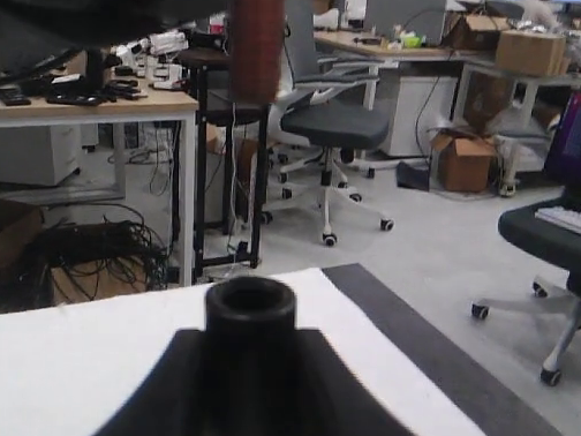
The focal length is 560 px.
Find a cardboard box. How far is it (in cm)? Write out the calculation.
Location: (463, 155)
Edges: (454, 190), (466, 136)
Apparent size = sqrt((466 - 454)**2 + (190 - 136)**2) = 55 px
Physical size ~ 32.1 cm
Distance from the camera = focal length * physical size / apparent size = 560 * 32.1 / 55 = 326.8 cm
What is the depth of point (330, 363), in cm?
9.9
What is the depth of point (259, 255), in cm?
249.5
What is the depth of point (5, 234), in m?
2.00
